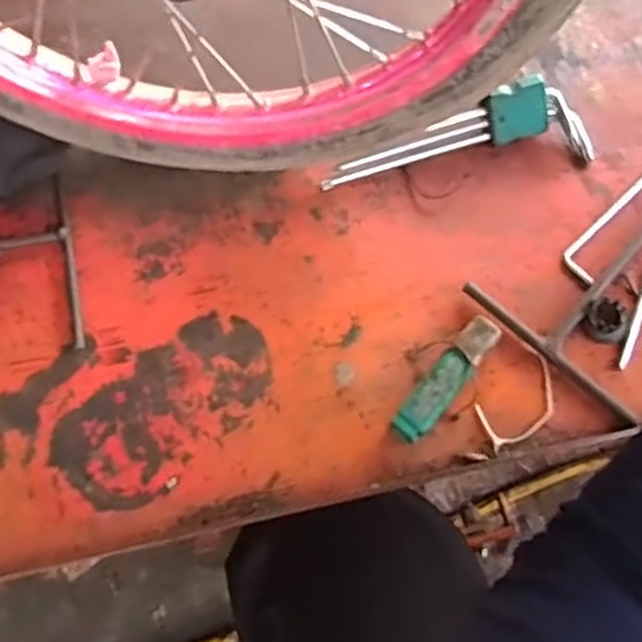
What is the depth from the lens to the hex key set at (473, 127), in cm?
61.5
